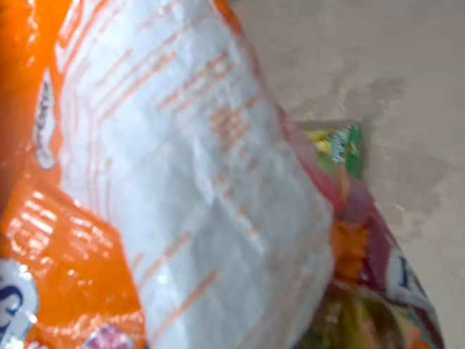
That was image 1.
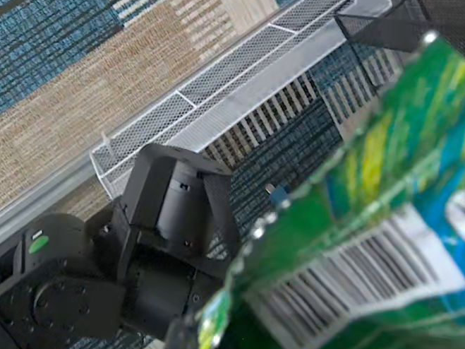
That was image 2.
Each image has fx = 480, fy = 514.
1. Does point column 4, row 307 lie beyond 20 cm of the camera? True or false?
true
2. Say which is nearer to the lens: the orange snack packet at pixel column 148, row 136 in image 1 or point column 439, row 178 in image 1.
the orange snack packet at pixel column 148, row 136 in image 1
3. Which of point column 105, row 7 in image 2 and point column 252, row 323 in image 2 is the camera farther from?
point column 105, row 7 in image 2
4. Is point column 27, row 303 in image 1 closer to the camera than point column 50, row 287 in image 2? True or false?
true
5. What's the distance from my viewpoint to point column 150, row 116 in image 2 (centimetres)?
63.2 cm
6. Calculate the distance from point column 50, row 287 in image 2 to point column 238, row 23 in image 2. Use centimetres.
47.6 cm
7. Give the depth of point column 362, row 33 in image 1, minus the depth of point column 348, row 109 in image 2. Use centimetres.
-29.8 cm
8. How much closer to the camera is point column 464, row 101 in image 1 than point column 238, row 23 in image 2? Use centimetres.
25.7 cm
